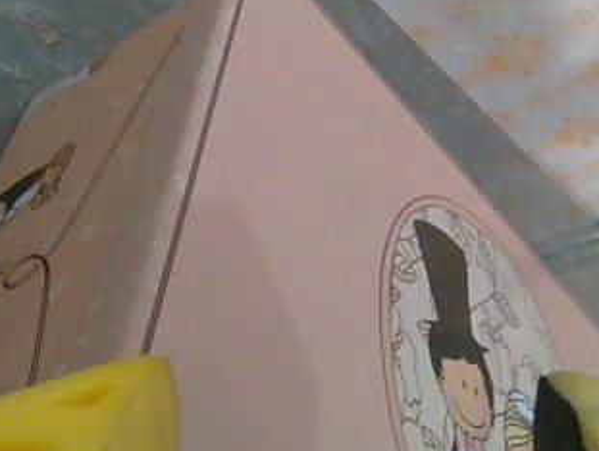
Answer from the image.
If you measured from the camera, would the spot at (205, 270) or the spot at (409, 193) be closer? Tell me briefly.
It's the spot at (205, 270).
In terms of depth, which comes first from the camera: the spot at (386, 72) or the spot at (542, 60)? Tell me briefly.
The spot at (386, 72) is the nearer one.
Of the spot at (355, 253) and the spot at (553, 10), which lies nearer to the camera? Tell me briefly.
The spot at (355, 253) is the nearer one.
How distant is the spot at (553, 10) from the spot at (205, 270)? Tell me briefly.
Somewhere around 0.492 metres.
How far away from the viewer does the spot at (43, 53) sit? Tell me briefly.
Approximately 0.233 metres.
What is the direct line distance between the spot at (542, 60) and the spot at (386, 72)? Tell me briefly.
I'd say 0.207 metres.
